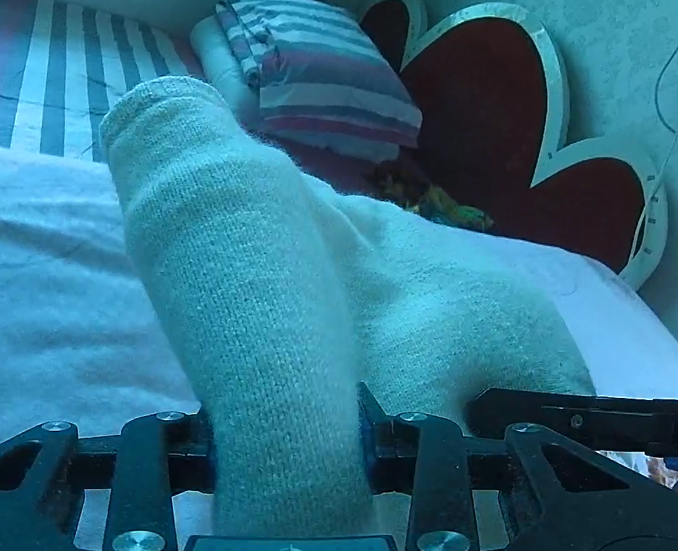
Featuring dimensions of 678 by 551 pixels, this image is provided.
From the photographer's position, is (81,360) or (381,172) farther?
(381,172)

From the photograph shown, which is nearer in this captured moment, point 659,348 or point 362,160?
point 659,348

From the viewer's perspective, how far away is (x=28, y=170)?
310mm

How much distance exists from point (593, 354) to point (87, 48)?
1385 millimetres

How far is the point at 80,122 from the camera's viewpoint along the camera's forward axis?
0.92 m

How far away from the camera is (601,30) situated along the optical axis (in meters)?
1.22

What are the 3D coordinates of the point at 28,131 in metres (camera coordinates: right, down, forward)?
(-0.566, -0.268, 0.812)

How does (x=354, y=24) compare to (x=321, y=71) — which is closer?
(x=321, y=71)

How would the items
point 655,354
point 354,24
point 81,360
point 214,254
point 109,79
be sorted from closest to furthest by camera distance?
point 214,254, point 81,360, point 655,354, point 109,79, point 354,24

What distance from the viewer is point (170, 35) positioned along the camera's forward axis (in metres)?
1.62

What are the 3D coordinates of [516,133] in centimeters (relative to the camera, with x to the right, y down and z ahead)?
(50.3, -39.4, 136.6)

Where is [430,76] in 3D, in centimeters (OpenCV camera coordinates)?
(31.0, -65.1, 161.9)

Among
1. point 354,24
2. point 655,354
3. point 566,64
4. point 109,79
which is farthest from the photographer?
point 354,24

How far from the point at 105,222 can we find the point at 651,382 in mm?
671

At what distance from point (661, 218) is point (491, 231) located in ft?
1.63

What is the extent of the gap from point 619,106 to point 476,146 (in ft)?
1.48

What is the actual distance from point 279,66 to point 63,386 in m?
1.16

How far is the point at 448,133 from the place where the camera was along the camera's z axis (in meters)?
1.56

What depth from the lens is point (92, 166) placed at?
0.36 meters

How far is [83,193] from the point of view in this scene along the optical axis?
0.32m

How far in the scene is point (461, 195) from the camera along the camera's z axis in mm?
1508

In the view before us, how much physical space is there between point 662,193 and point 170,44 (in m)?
1.52

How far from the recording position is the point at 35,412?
0.20 metres
